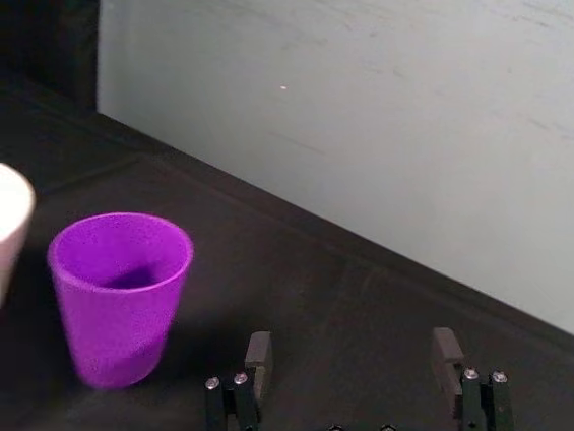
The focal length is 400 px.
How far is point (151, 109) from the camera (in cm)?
85.6
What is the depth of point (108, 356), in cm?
19.8
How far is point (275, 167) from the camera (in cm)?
79.6
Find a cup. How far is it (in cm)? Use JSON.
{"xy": [118, 263], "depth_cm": 23.0}
